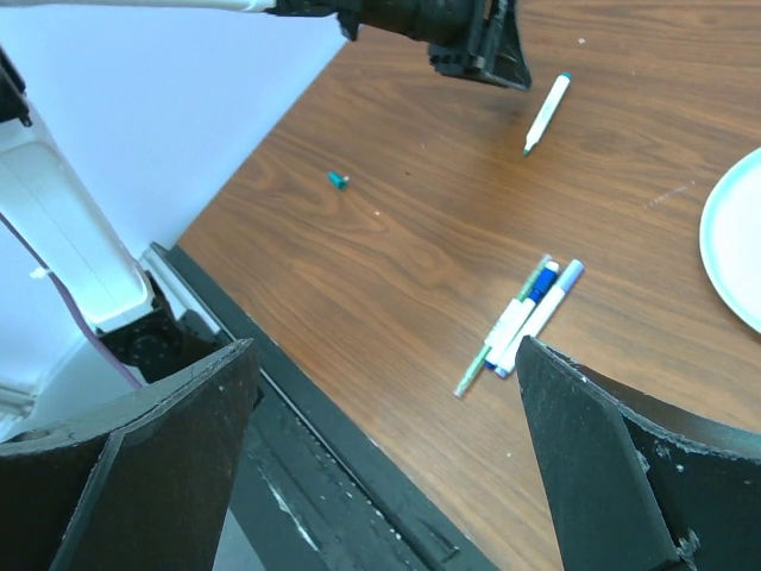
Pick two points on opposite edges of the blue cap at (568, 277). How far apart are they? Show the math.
Physical size: about 2.9 cm
Edges: (561, 288), (580, 262)
Size in the image = sqrt((580 - 561)^2 + (288 - 262)^2) = 32 px
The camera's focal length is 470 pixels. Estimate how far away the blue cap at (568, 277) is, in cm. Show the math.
Depth = focal length * physical size / size in the image = 470 * 2.9 / 32 = 42.6 cm
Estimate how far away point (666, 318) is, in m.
0.36
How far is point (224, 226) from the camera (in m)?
0.69
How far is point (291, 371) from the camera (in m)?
0.51
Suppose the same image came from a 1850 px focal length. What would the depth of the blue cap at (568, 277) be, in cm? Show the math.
Depth = focal length * physical size / size in the image = 1850 * 2.9 / 32 = 167.7 cm
